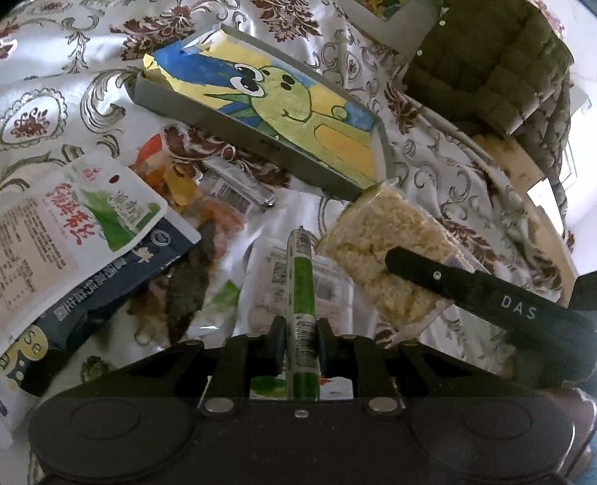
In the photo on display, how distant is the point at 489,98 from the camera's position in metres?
0.50

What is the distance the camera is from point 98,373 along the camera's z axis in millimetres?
114

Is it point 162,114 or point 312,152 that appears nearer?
point 162,114

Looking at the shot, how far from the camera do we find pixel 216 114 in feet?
0.81

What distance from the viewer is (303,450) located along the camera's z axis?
0.147 ft

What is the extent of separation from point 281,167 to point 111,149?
0.19 meters

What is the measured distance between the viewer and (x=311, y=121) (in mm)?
392

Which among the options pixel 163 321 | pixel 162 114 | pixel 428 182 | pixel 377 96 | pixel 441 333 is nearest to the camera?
pixel 163 321

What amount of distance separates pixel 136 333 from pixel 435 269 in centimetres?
17.7

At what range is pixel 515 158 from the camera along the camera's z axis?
1.667 ft

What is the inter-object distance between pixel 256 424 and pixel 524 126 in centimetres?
88.6

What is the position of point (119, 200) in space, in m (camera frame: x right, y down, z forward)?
(-0.109, -0.034, 0.139)

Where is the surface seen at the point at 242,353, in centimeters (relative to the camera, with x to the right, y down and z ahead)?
(-1.9, 3.1, 8.5)

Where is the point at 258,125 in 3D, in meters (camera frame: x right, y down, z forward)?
(-0.054, -0.165, 0.320)

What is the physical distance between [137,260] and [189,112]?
7.49 inches

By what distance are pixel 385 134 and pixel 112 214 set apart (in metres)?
0.47

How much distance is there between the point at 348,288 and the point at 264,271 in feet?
0.28

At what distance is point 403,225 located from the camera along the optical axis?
0.16m

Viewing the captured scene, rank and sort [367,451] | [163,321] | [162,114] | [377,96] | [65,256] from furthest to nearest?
[377,96] → [162,114] → [163,321] → [65,256] → [367,451]

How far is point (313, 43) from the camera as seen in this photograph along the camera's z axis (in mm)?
452

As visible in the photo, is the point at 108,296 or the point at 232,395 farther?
the point at 108,296

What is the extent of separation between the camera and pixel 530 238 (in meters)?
0.41
